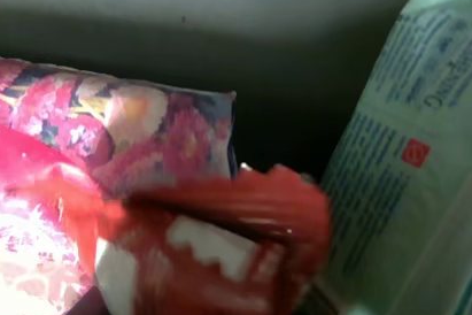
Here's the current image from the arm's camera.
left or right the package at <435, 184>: Right
